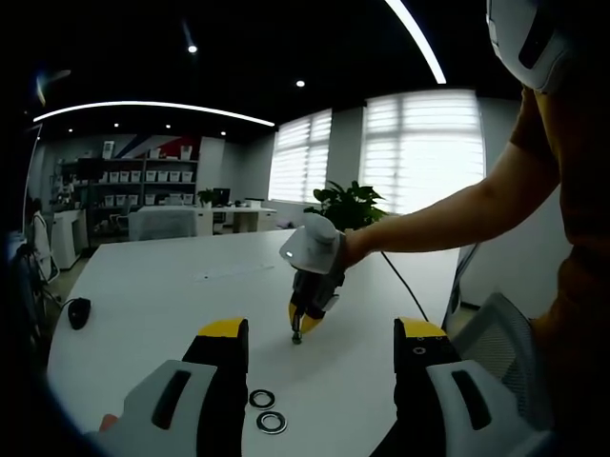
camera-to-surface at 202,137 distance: 12.9 ft
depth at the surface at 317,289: 1.0 ft
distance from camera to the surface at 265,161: 14.2 ft
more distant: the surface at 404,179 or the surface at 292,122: The surface at 292,122
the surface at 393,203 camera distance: 7.8 ft
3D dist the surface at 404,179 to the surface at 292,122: 9.0 ft
